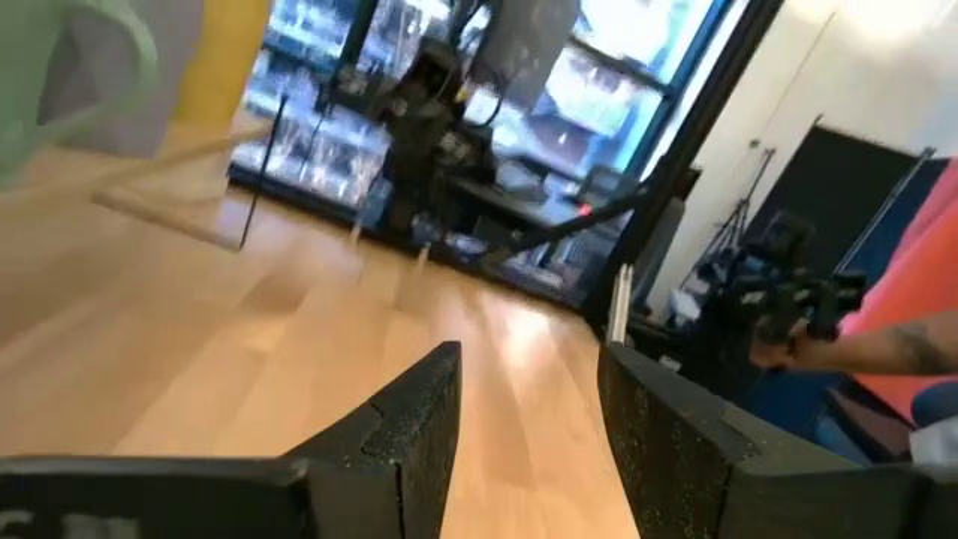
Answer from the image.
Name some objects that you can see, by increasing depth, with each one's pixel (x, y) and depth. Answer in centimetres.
yellow object: [213, 86], 37.9 cm
black panel: [837, 181], 188.9 cm

